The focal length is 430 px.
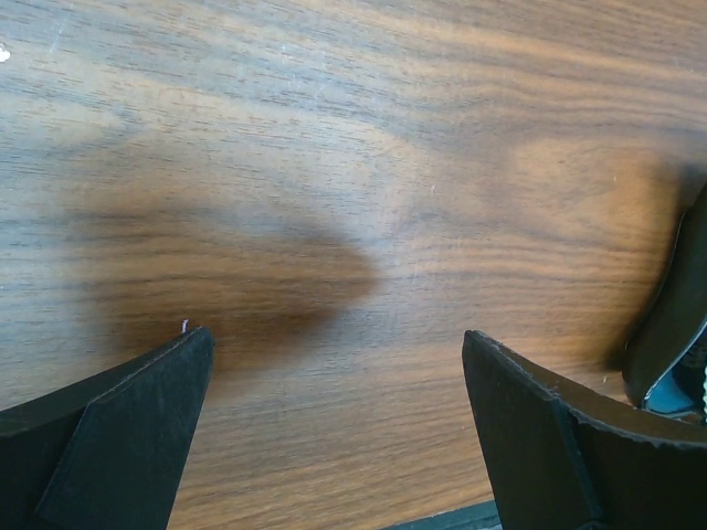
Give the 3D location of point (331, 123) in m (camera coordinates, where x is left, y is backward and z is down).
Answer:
(0.010, -0.153, -0.052)

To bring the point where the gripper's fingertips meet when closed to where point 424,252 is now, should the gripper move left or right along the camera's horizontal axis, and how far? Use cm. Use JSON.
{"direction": "right", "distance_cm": 3.5}

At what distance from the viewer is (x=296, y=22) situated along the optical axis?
140 millimetres

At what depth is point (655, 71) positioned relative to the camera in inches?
8.24

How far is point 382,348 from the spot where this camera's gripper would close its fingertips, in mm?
45

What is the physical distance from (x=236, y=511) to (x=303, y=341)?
0.080 m

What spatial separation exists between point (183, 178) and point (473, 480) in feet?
0.697

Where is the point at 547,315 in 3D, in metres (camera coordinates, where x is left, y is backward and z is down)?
(-0.098, -0.224, 0.024)

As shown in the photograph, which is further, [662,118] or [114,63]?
[662,118]

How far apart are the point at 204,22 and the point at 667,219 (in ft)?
0.834

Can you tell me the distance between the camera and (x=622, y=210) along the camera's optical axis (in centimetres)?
22.6

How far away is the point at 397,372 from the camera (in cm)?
19.4

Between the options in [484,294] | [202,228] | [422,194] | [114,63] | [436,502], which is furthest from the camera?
[436,502]

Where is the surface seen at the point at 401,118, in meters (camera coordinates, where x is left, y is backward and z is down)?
(-0.016, -0.163, -0.057)

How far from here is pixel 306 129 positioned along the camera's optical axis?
150 millimetres

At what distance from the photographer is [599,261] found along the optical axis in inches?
9.02

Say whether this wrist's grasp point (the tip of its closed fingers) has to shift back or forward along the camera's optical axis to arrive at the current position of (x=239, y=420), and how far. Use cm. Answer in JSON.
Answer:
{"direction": "forward", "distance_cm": 2.1}

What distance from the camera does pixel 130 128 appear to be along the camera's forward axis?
0.424 ft

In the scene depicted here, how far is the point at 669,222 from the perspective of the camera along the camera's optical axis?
9.64 inches

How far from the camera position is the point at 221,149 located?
14.1 cm

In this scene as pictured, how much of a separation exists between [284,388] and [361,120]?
10.8 centimetres

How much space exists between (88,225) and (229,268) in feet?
0.147

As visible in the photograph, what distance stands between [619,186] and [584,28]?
7.9 cm

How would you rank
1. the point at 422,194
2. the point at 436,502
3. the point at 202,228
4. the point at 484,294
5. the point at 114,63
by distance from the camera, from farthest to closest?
the point at 436,502
the point at 484,294
the point at 422,194
the point at 202,228
the point at 114,63

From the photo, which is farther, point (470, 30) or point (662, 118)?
point (662, 118)

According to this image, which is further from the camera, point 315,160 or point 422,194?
point 422,194

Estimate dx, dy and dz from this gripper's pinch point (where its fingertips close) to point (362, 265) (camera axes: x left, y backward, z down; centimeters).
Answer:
(-0.9, -2.5, -2.6)
